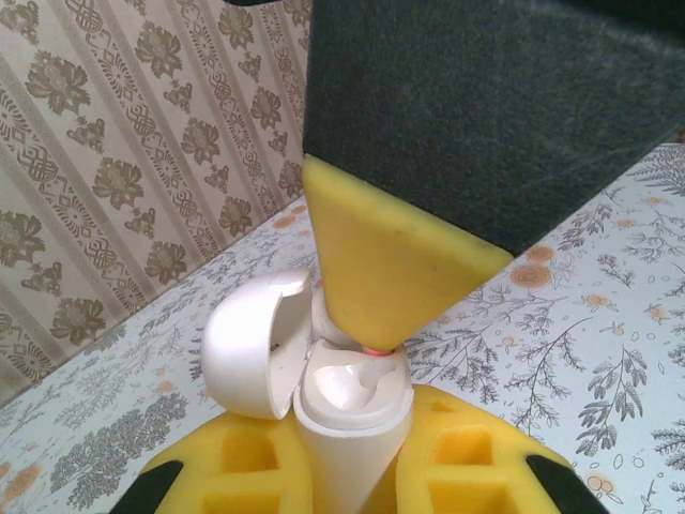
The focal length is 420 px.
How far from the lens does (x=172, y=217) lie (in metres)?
0.643

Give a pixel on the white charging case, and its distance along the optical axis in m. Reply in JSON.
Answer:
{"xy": [353, 412], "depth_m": 0.064}

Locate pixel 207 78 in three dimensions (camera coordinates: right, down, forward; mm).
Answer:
(-216, -278, 643)

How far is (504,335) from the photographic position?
0.381 metres

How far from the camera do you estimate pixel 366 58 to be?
0.179 ft

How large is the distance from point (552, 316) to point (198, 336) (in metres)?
0.390

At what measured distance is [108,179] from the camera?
567mm

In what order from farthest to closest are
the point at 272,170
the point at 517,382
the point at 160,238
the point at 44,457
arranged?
the point at 272,170
the point at 160,238
the point at 44,457
the point at 517,382

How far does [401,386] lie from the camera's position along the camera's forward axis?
71 mm

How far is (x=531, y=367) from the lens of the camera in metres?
0.346

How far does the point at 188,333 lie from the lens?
514 mm

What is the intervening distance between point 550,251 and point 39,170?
0.616 meters

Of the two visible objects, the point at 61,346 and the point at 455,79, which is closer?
the point at 455,79

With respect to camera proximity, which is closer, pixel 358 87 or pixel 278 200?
pixel 358 87

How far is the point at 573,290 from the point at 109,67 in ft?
2.034

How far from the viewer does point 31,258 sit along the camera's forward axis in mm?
519

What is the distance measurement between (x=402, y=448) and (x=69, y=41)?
638 mm

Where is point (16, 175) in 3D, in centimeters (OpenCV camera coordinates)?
(-39.5, -9.9, 49.4)
